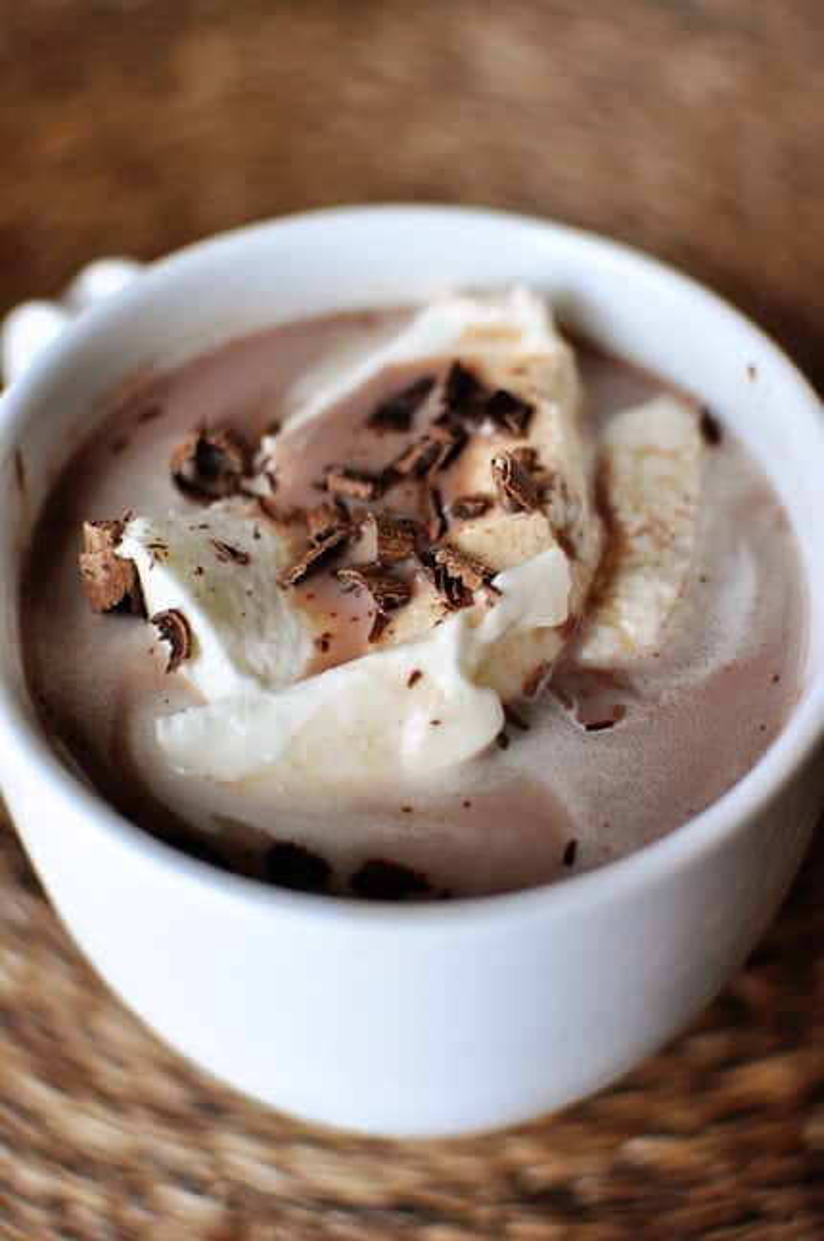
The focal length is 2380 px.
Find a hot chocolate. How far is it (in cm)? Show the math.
Location: (549, 738)
Edges: (31, 577), (796, 680)
Size in the image = √((796 − 31)² + (680 − 577)²) = 772 px
Physical size ≈ 8.4 cm
Depth = focal length × physical size / size in the image = 2380 × 8.4 / 772 = 25.9 cm
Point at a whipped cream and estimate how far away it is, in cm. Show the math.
Location: (428, 640)
Edges: (158, 732), (692, 410)
Size in the image = √((692 − 158)² + (732 − 410)²) = 624 px
Physical size ≈ 6.8 cm
Depth = focal length × physical size / size in the image = 2380 × 6.8 / 624 = 25.9 cm
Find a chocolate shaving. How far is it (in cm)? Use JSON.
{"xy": [108, 569], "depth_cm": 26.0}
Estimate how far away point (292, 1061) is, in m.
0.244
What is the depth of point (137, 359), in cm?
30.0
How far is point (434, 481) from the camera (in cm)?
27.6
